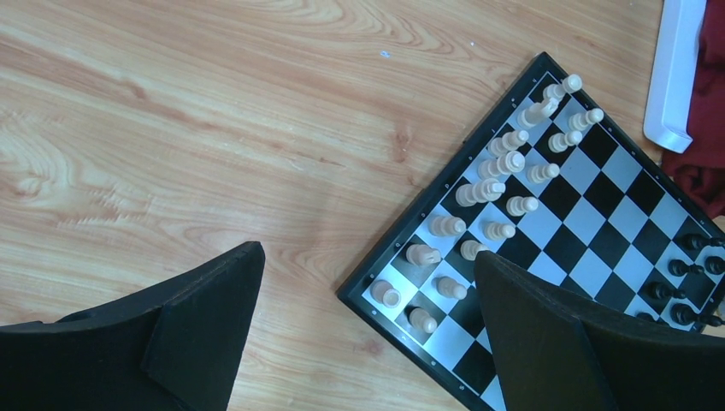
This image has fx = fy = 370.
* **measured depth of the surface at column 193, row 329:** 93 millimetres
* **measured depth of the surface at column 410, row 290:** 291 millimetres
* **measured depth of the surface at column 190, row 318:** 90 millimetres
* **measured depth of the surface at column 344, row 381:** 293 millimetres
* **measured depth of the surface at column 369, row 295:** 285 millimetres
